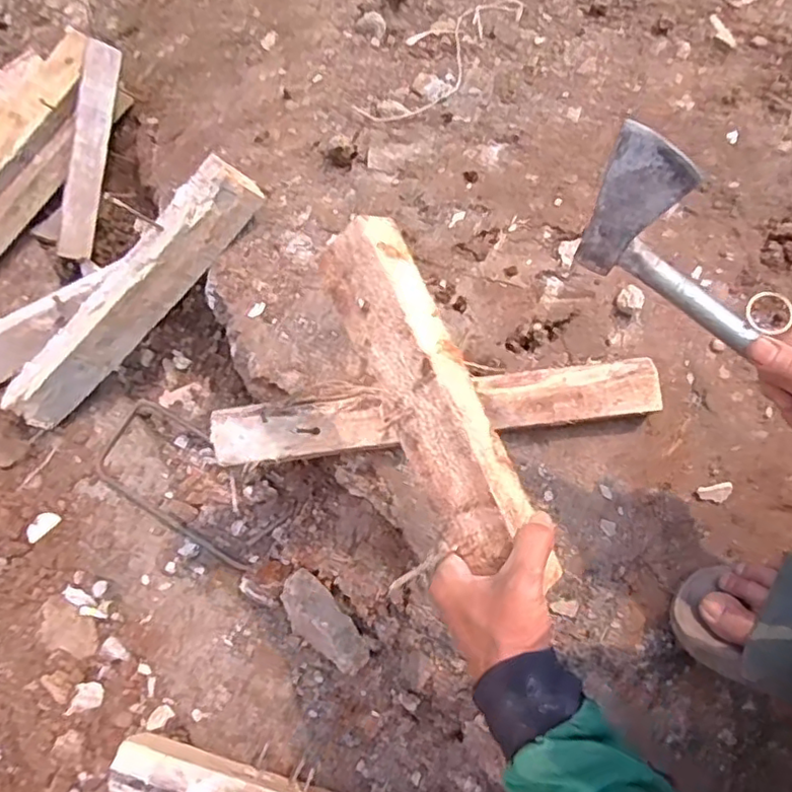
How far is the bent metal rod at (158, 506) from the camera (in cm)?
75.7
